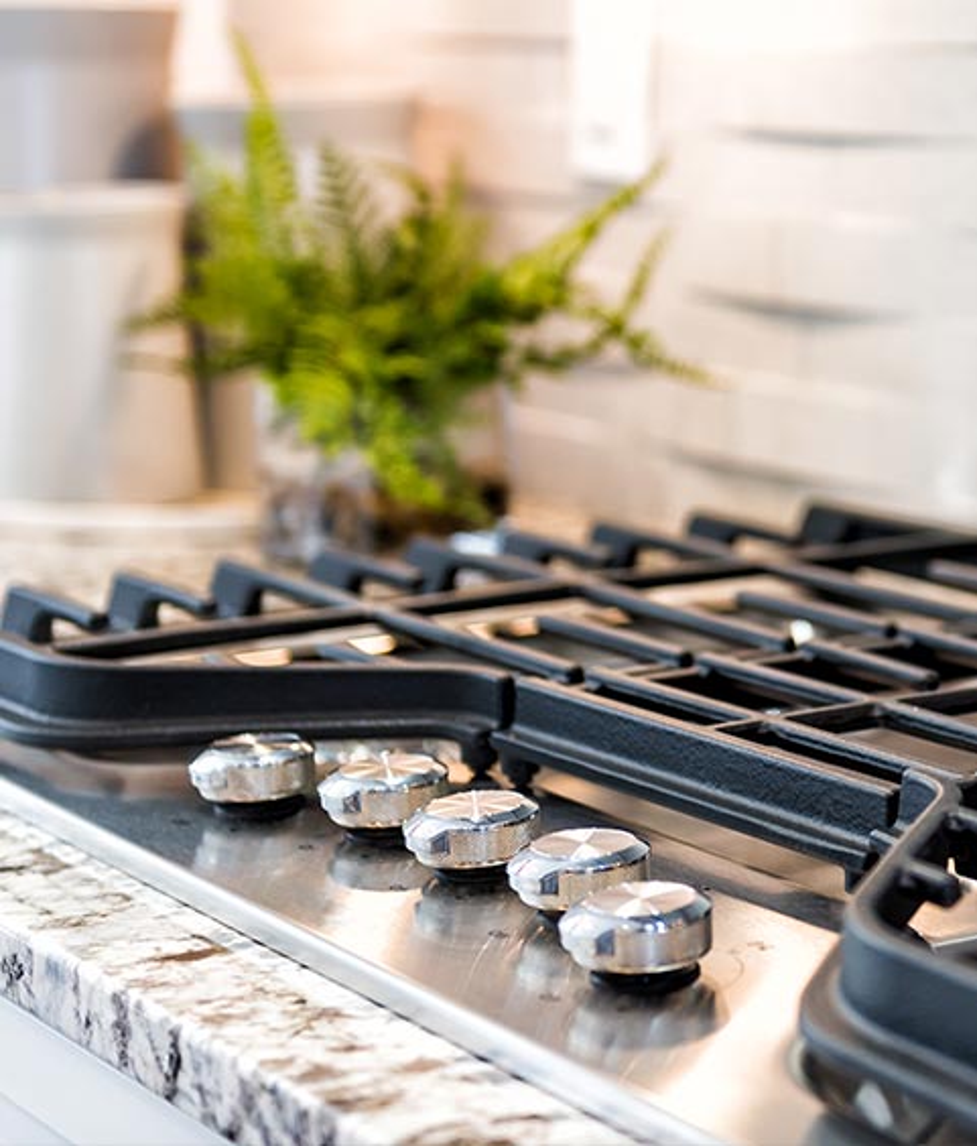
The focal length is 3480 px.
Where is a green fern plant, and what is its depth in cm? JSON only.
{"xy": [388, 303], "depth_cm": 173.7}
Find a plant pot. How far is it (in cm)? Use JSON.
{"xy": [338, 498], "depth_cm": 173.0}
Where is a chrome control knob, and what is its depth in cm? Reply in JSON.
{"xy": [640, 933], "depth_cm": 104.6}
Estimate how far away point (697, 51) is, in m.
1.772
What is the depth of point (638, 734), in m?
1.194
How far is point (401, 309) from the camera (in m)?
1.712
